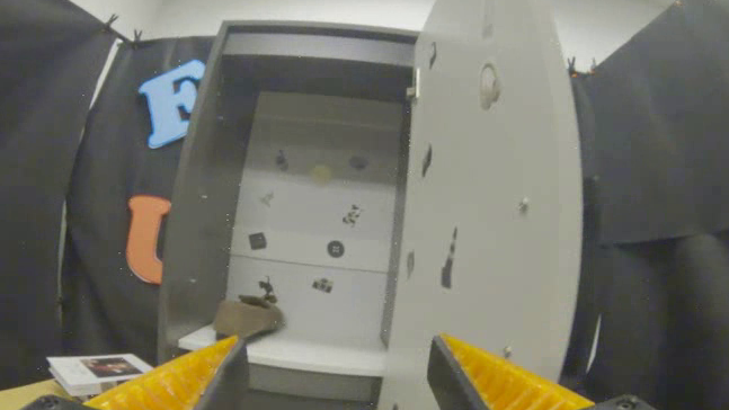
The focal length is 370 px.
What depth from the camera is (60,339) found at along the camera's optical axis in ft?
2.816

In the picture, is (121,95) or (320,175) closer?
(320,175)

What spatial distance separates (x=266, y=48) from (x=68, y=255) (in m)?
1.029

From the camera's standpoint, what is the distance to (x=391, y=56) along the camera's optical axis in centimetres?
59.2

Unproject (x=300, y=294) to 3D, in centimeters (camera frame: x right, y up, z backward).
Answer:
(-13.3, -21.6, -74.4)

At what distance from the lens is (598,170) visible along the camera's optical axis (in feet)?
3.501

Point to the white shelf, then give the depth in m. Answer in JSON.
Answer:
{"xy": [325, 355], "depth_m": 0.557}

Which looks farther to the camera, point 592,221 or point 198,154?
point 592,221

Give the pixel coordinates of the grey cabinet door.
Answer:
(492,264)

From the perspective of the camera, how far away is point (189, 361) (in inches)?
4.39

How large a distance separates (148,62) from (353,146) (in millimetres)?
987

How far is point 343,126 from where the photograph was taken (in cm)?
83.7

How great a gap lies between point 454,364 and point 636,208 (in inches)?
42.28

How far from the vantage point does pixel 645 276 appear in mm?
808

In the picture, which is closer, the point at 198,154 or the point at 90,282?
the point at 198,154

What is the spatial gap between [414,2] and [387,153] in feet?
3.895

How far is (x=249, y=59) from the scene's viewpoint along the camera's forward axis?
0.599 m

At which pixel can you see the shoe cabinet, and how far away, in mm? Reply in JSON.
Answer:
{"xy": [199, 184], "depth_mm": 549}

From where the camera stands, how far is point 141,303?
3.079ft

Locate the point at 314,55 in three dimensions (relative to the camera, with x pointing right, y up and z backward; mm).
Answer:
(-81, 294, -582)
